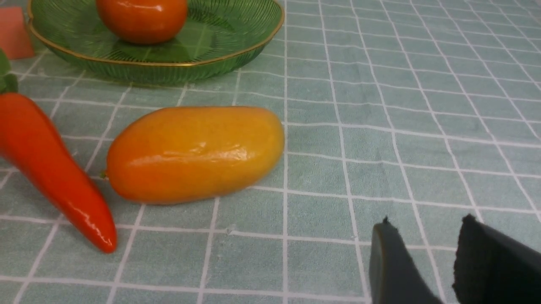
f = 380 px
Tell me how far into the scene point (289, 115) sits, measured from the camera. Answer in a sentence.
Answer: The depth of point (289, 115) is 0.348 m.
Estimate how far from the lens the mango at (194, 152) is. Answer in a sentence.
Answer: The distance between the lens and the mango at (194, 152) is 0.235 m.
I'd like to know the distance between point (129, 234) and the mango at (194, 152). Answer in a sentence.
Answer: The real-world distance between point (129, 234) and the mango at (194, 152) is approximately 0.067 m.
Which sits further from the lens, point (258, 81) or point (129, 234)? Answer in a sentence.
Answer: Between point (129, 234) and point (258, 81), the one lying at greater depth is point (258, 81).
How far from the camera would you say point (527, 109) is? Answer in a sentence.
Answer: The camera's distance to point (527, 109) comes out to 0.390 m.
